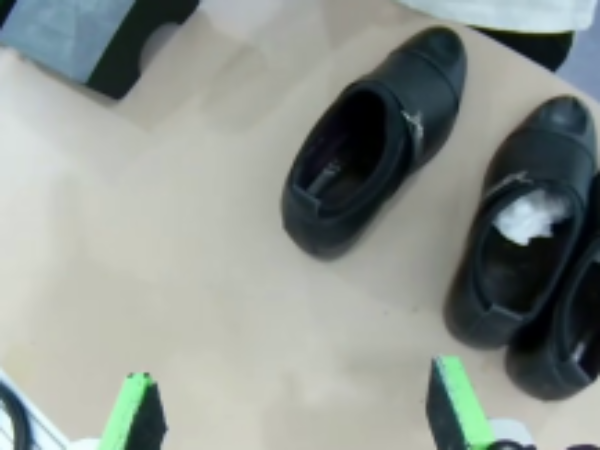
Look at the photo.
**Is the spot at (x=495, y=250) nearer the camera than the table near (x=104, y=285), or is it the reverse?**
spot at (x=495, y=250)

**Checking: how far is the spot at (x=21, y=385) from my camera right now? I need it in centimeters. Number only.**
41.0

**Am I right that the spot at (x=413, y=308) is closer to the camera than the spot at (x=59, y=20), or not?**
Yes.

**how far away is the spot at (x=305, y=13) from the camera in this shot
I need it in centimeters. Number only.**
50.3

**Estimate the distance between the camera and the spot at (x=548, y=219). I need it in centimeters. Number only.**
35.7

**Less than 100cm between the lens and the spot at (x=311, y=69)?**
Yes.

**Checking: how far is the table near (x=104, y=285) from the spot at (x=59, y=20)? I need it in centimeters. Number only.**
31.6

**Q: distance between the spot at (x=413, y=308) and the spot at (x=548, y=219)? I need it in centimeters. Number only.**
14.0

